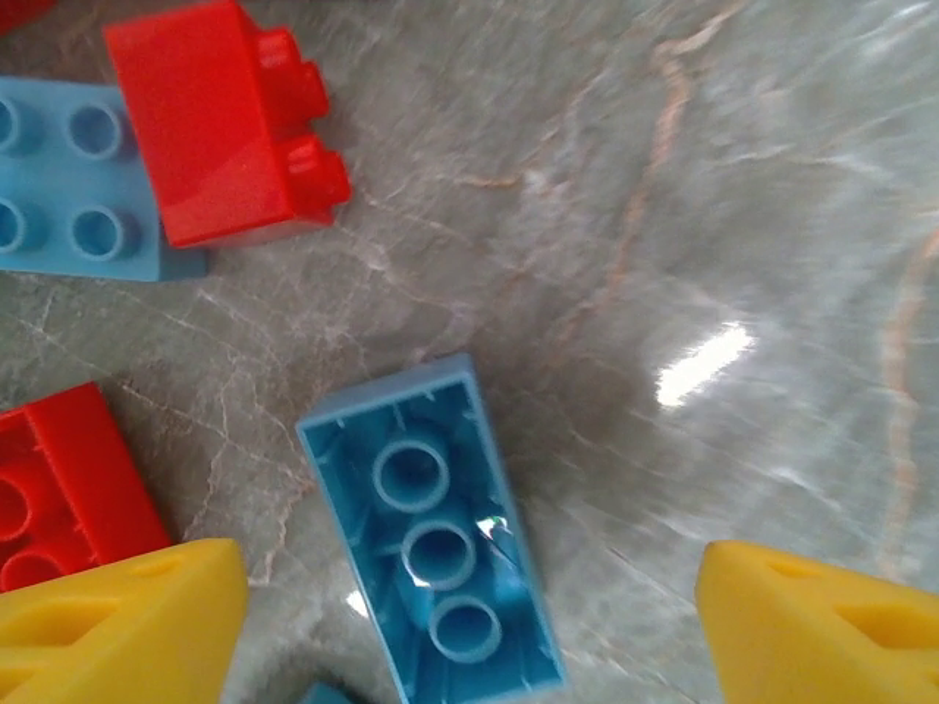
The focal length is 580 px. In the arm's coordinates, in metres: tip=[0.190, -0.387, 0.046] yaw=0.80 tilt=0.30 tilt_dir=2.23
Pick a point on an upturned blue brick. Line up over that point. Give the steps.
Upturned blue brick: pixel (432, 549)
Spot straight below the gripper: (466, 520)
Offset right in the picture: about -0.008 m
Offset up in the picture: about -0.006 m
Picture right, in the arm's axes = (cos(yaw), sin(yaw)) = (cos(0.80), sin(0.80)) = (0.697, 0.717)
Picture up, in the arm's axes = (-sin(yaw), cos(yaw)) = (-0.717, 0.697)
Move = offset right * picture right + offset up * picture up = -0.008 * (0.697, 0.717) + (-0.006) * (-0.717, 0.697) = (-0.001, -0.010) m
New position = tip + move = (0.190, -0.387) + (-0.001, -0.010) = (0.189, -0.397) m
Distance to move = sqrt((-0.001)^2 + (-0.010)^2) = 0.010 m
Lined up before moving (within 0.02 m)? 0.010 < 0.02, so yes
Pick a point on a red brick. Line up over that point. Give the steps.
Red brick: pixel (65, 492)
Spot straight below the gripper: (466, 520)
Offset right in the picture: about -0.071 m
Offset up in the picture: about 0.010 m
Picture right, in the arm's axes = (cos(yaw), sin(yaw)) = (cos(0.80), sin(0.80)) = (0.697, 0.717)
Picture up, in the arm's axes = (-sin(yaw), cos(yaw)) = (-0.717, 0.697)
Move = offset right * picture right + offset up * picture up = -0.071 * (0.697, 0.717) + 0.010 * (-0.717, 0.697) = (-0.057, -0.044) m
New position = tip + move = (0.190, -0.387) + (-0.057, -0.044) = (0.133, -0.431) m
Distance to move = sqrt((-0.057)^2 + (-0.044)^2) = 0.072 m
Lined up before moving (within 0.02 m)? 0.072 >= 0.02, so no
